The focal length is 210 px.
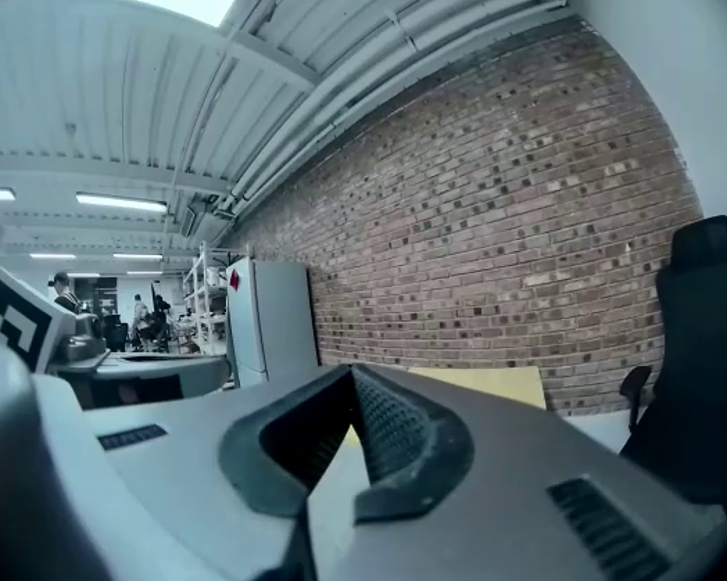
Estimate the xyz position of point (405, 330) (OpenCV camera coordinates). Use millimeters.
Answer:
(273, 262, 1347)

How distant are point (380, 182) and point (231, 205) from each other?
88.87 inches

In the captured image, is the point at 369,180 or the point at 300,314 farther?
the point at 300,314

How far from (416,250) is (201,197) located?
334.3 cm

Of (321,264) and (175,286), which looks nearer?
(321,264)

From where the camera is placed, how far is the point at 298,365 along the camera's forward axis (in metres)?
1.68

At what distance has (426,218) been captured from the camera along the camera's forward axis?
118.2 centimetres

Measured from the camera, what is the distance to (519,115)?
0.74 meters

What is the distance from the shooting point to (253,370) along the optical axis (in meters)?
1.49

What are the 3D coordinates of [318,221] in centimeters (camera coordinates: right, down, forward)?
(-40.7, -62.3, 178.2)

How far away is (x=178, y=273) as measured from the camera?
11.556 feet

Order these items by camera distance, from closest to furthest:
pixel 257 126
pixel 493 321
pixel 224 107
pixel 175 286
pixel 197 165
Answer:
1. pixel 493 321
2. pixel 224 107
3. pixel 257 126
4. pixel 197 165
5. pixel 175 286

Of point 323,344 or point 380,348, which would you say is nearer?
point 380,348

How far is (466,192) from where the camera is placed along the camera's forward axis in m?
1.01

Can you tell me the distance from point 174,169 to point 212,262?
51.76 inches

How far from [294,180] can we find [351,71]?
1.31 metres

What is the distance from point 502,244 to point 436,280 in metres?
0.41

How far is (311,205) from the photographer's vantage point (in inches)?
71.93

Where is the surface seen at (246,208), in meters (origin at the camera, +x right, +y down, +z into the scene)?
(-1.823, -1.236, 2.785)

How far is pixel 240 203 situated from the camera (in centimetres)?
231.8

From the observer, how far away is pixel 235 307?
1592mm

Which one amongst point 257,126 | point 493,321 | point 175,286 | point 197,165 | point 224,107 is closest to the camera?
point 493,321

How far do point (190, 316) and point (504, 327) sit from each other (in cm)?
463.3
